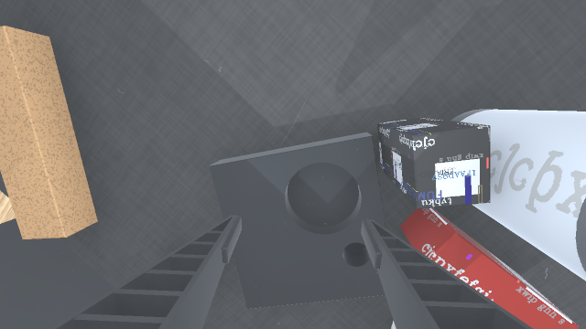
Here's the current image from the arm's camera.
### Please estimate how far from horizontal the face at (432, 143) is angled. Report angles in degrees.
0

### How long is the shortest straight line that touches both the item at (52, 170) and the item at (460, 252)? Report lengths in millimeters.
266

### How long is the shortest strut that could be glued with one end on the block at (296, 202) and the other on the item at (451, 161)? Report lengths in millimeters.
6

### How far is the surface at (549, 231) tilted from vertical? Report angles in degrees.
0

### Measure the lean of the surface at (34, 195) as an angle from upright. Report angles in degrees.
90

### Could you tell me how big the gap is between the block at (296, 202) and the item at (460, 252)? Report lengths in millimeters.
14

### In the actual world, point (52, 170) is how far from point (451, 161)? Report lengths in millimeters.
274

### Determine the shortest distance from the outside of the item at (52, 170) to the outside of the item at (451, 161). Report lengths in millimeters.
251

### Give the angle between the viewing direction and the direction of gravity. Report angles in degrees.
14

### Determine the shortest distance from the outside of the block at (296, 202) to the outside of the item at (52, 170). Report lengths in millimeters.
125

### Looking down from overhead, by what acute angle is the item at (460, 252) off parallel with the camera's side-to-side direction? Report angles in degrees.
37

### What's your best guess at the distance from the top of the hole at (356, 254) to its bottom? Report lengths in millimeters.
20

